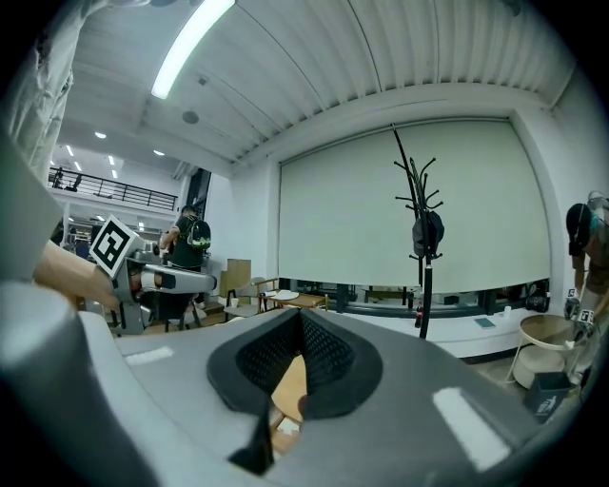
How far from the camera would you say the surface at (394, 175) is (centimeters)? 127.9 cm
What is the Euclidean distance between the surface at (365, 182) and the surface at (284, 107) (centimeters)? 136.1 cm
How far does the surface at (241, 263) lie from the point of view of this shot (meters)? 2.086 m
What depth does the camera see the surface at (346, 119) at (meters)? 1.358 m
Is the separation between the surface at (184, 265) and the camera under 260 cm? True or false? True
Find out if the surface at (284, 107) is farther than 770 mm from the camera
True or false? True
